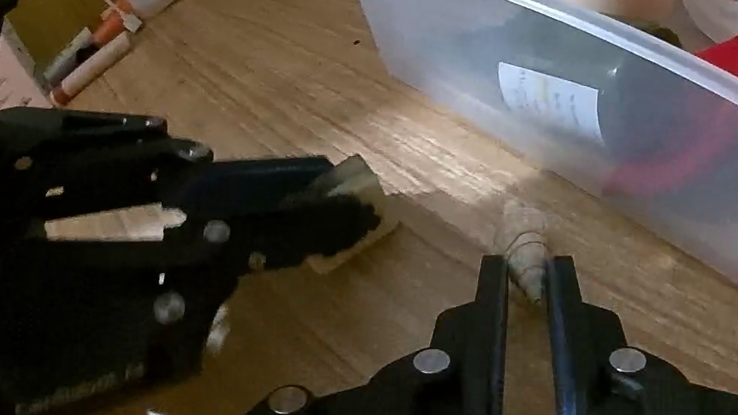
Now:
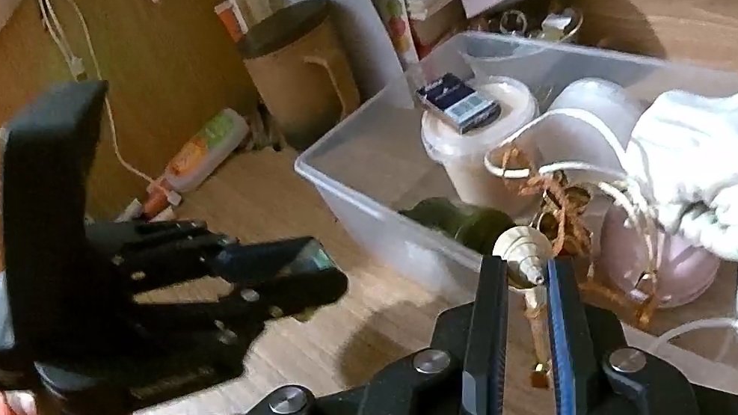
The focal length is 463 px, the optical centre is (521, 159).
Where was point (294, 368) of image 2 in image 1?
hidden
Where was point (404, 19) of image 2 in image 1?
out of view
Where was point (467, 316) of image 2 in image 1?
on the gripper
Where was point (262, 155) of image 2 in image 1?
out of view
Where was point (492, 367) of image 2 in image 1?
on the gripper
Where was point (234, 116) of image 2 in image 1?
out of view
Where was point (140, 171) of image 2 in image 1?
out of view
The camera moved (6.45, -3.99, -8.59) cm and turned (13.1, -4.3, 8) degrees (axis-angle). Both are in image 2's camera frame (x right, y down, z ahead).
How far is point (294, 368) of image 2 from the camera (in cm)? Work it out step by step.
Same point in image 1: hidden, so can't triangulate
Depth: about 22.4 cm
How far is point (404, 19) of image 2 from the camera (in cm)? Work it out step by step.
Same point in image 1: out of view, so can't triangulate
Depth: about 35.1 cm
